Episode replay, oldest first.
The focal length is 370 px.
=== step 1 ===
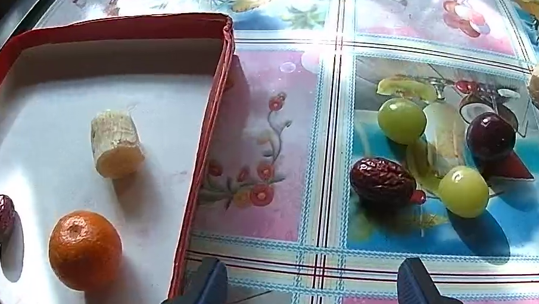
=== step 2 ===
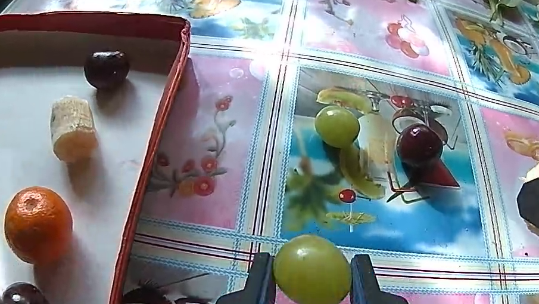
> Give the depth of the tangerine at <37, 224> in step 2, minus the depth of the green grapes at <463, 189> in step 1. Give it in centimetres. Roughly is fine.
-4 cm
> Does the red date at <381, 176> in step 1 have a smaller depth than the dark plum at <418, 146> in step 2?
yes
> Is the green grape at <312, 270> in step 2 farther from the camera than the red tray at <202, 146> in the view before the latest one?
no
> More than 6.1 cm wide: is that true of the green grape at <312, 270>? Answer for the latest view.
no
